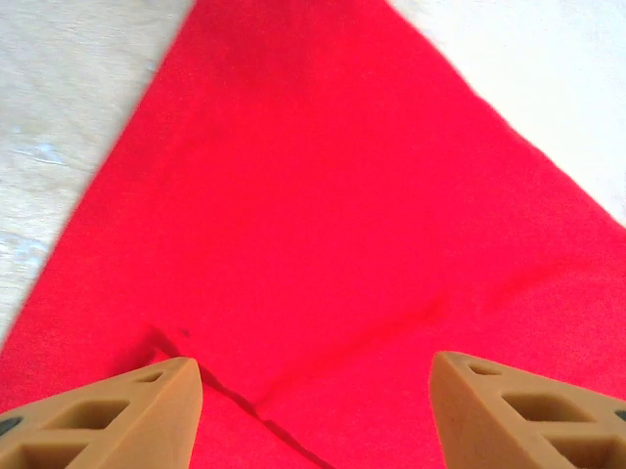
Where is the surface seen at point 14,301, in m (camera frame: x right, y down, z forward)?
(-0.108, 0.025, 0.137)

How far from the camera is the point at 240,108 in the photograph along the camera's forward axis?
167 millimetres

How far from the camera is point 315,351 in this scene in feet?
0.629

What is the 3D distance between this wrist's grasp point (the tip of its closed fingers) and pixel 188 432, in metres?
0.032

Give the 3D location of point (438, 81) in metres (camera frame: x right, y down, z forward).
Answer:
(0.073, -0.085, 0.213)

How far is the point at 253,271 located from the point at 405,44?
0.469 ft

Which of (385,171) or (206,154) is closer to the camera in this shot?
(206,154)

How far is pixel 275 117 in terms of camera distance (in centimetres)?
17.4

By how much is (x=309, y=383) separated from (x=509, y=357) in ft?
0.494

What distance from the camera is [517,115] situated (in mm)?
245

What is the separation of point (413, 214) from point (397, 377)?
0.093 metres

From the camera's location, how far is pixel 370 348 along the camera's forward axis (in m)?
0.206

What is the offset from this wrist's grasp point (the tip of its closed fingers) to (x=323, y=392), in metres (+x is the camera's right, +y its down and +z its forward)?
(0.006, 0.048, 0.102)

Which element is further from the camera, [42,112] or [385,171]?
[385,171]

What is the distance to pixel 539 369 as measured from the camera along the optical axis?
0.273 meters

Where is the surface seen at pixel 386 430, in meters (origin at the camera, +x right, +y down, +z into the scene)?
(0.044, 0.113, 0.215)

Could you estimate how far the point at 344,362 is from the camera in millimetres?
200

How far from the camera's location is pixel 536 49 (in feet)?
0.812

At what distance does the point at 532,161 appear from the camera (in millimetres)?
252

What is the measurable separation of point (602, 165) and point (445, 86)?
0.551 feet

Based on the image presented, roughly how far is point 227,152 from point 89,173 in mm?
54

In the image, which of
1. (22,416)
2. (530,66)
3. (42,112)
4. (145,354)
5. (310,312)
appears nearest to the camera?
(22,416)

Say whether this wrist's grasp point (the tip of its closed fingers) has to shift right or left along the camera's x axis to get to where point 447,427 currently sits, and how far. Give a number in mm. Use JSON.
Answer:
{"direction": "right", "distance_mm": 30}

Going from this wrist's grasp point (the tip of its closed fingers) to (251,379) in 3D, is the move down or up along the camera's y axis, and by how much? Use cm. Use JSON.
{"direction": "down", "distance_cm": 3.5}

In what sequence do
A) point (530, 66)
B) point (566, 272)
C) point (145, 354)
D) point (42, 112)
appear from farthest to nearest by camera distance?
point (566, 272), point (530, 66), point (145, 354), point (42, 112)

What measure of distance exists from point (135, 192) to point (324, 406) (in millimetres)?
139

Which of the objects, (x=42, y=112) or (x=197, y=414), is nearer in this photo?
(x=197, y=414)
